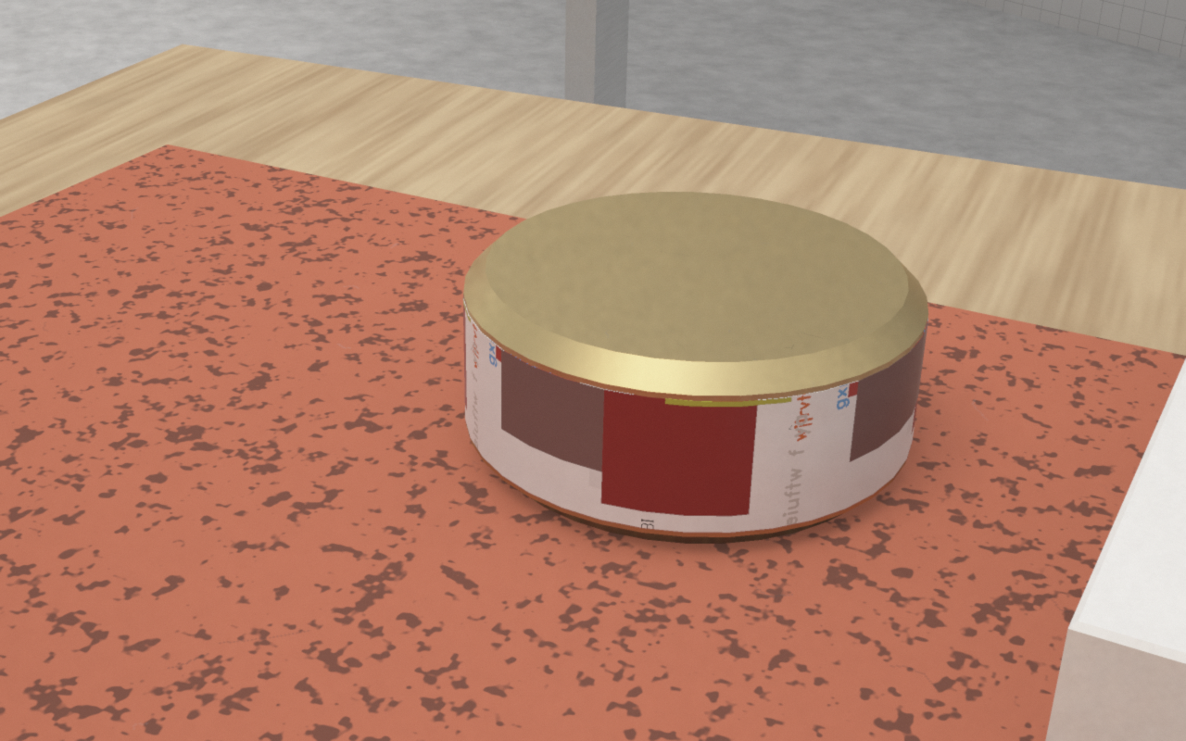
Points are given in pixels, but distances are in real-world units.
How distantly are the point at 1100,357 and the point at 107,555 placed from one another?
207 millimetres

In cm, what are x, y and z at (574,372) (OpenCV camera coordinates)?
(-0.3, 0.0, 25.5)

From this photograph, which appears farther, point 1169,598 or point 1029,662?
point 1029,662

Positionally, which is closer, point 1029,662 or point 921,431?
point 1029,662

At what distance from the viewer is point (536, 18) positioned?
136.62 inches

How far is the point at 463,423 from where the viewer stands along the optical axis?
0.993 feet

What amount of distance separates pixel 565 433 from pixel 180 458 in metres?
0.078

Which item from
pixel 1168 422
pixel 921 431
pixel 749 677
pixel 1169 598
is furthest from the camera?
pixel 921 431

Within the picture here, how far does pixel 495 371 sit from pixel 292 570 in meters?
0.048

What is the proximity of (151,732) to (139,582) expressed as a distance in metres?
0.038

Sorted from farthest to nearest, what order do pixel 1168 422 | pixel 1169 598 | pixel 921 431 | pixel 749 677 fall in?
pixel 921 431
pixel 749 677
pixel 1168 422
pixel 1169 598

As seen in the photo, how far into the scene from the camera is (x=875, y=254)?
29.2 cm

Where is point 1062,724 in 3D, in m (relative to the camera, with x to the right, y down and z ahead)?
(0.053, 0.040, 0.176)

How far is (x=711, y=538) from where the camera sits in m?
0.263

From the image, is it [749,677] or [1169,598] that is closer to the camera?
[1169,598]

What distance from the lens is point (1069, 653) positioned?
0.563 feet

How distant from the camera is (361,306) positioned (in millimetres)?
349

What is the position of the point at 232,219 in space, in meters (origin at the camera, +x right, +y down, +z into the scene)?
(-0.091, -0.038, 0.393)

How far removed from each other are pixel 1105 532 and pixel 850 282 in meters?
0.063

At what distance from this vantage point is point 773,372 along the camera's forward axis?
252mm

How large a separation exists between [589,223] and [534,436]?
5.5cm

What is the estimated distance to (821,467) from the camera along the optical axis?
0.261m

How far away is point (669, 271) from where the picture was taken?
0.283 meters
